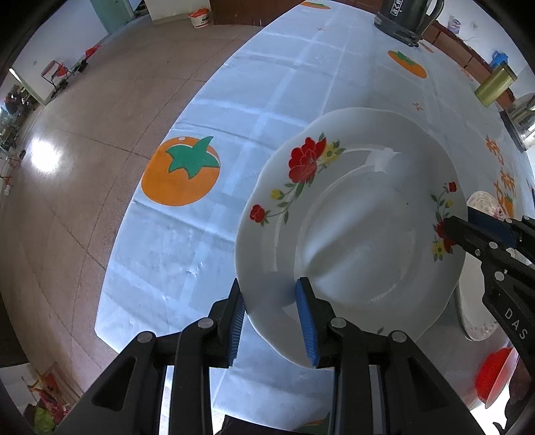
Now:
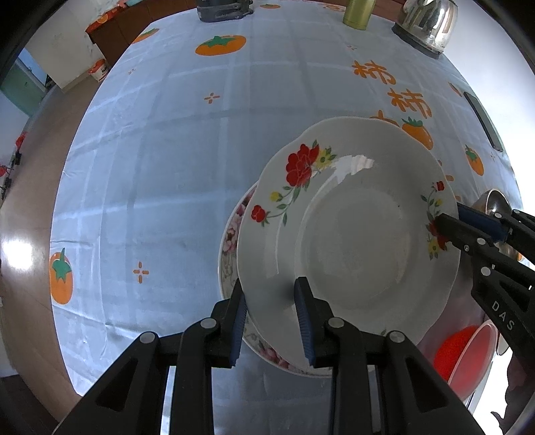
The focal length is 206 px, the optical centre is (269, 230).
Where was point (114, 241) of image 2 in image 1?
hidden
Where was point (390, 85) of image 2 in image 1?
[501, 165]
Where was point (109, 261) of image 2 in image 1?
hidden
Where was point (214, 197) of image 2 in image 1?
hidden
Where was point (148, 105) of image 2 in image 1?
[361, 72]
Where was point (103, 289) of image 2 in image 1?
hidden
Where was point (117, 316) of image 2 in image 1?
hidden
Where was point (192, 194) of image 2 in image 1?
hidden
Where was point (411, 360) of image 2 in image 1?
on the gripper
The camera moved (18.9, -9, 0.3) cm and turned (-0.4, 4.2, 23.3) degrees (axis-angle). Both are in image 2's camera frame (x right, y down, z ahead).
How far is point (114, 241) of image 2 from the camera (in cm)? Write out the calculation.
Match in image 1: hidden, so can't triangulate
Estimated depth ~ 18.2 cm
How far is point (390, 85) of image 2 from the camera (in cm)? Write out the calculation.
Match in image 1: (501, 165)
Lens distortion: too large to triangulate
Estimated depth ~ 22.0 cm
